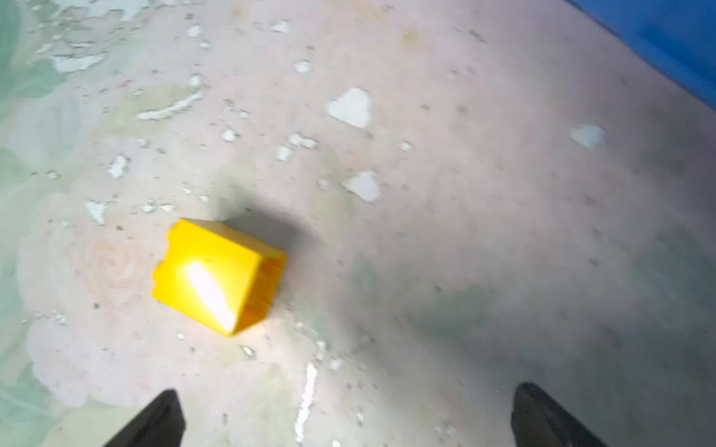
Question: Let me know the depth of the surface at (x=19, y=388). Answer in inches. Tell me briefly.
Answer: The surface at (x=19, y=388) is at a depth of 7.0 inches.

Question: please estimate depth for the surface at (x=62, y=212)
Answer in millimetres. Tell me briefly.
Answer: The estimated depth of the surface at (x=62, y=212) from the camera is 181 millimetres.

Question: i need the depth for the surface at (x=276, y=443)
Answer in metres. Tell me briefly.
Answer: The estimated depth of the surface at (x=276, y=443) from the camera is 0.160 metres.

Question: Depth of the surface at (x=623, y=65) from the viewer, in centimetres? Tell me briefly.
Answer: The range from the camera to the surface at (x=623, y=65) is 14.8 centimetres.

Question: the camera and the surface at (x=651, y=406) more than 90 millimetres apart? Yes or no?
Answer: yes

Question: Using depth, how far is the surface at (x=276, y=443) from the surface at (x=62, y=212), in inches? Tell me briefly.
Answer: Between the surface at (x=276, y=443) and the surface at (x=62, y=212), the distance is 6.2 inches.

